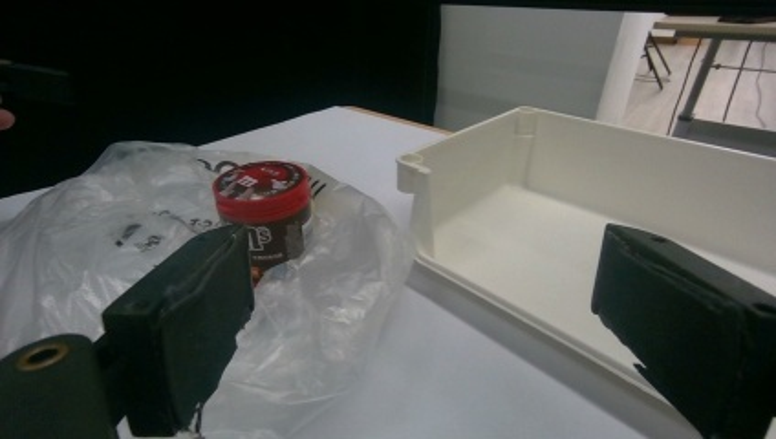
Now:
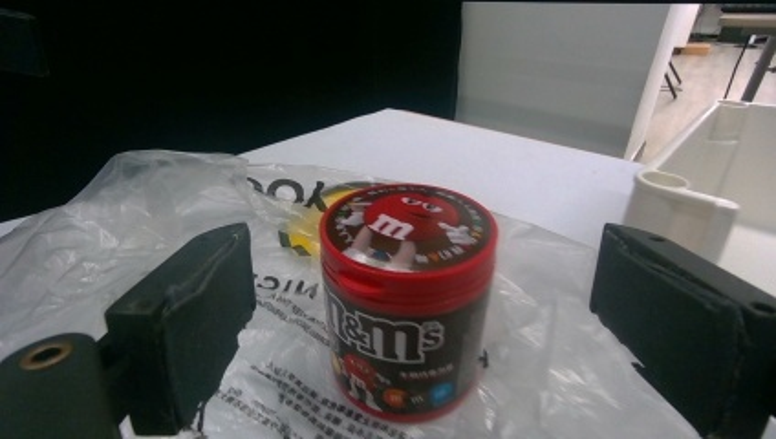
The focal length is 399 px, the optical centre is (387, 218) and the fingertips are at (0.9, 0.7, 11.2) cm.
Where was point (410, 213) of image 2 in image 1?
[261, 174]
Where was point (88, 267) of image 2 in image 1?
[93, 211]
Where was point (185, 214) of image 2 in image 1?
[160, 185]
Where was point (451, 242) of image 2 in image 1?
[272, 188]
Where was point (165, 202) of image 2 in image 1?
[144, 174]
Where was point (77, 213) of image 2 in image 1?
[88, 179]
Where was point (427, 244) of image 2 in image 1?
[261, 189]
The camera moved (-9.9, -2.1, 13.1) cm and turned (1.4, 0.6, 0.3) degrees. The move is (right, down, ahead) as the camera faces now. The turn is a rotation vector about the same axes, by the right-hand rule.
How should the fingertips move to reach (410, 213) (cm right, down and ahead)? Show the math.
In image 1: (261, 174)
Lens distortion: small
With the camera's turn undone = (261, 174) rotated by (-1.4, -0.6, -0.3) degrees = (256, 184)
Shift in x = 256 − 410 = -154 px
Pixels from centre = 256 − 387 = -131 px
Depth = (focal length × move right − pixels from centre × move ahead) / shift = (399 × (-9.9) − (-131) × 13.1) / (-154) = (-3950.1 − (-1716.1)) / (-154) = -2234 / (-154) = 14.5 cm
Right of the camera = (x − centre x) × depth / focal length = (410 − 387) × 14.5 / 399 = 0.8 cm
Down from the camera = (y − centre y) × depth / focal length = (213 − 218) × 14.5 / 399 = -0.2 cm
Offset = (right, down, depth) − fingertips = (0.8, -0.2, 14.5) − (0.9, 0.7, 11.2) = (-0.1, -0.9, 3.3) cm
Would the fingertips close on that exact spot? no
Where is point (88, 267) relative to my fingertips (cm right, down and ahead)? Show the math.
In image 1: (93, 211)
Lens distortion: small
With the camera's turn undone = (93, 211) rotated by (-1.4, -0.6, -0.3) degrees = (87, 222)
Shift in y = 222 − 267 = -45 px
Pixels from centre = 222 − 218 = 4 px
Depth = (focal length × move down − pixels from centre × move ahead) / shift = (399 × (-2.1) − 4 × 13.1) / (-45) = (-837.9 − 52.4) / (-45) = -890.3 / (-45) = 19.8 cm
Right of the camera ≈ -15.0 cm
Down from the camera ≈ 2.5 cm
Offset = (right, down, depth) − fingertips = (-15.0, 2.5, 19.8) − (0.9, 0.7, 11.2) = (-15.9, 1.8, 8.6) cm
Would the fingertips close on that exact spot? no
